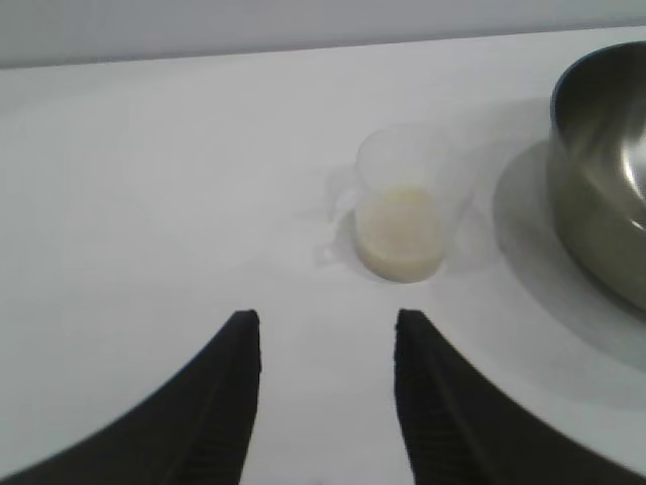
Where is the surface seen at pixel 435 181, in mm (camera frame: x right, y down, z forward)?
(66, -28, 343)

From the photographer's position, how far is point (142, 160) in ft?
1.25

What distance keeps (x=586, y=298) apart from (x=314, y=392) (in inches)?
6.94

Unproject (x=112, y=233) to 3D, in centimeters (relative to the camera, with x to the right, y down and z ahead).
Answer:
(-14.9, 0.8, 33.4)

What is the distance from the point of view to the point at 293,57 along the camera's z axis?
48.3cm

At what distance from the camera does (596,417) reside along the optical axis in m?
0.26

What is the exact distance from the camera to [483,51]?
0.50 meters

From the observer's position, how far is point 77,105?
1.380 feet

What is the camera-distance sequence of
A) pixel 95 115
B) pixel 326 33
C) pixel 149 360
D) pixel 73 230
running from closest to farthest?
1. pixel 149 360
2. pixel 73 230
3. pixel 95 115
4. pixel 326 33

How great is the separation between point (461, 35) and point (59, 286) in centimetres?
45.0

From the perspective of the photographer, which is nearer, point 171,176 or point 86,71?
point 171,176

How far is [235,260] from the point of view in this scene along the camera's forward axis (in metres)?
0.32

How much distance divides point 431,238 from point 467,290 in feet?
0.17

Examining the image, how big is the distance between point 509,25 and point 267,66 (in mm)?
265

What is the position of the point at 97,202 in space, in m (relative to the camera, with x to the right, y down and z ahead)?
(-0.168, -0.013, 0.351)

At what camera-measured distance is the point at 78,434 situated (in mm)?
250

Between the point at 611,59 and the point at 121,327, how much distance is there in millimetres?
359

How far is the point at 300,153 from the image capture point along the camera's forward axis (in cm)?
39.3

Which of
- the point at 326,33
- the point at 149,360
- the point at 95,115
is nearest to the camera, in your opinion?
the point at 149,360

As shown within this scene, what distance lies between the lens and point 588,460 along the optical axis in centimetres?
6.3

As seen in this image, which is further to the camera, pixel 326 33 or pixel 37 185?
pixel 326 33

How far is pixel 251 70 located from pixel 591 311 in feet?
1.12

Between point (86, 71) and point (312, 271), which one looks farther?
point (86, 71)
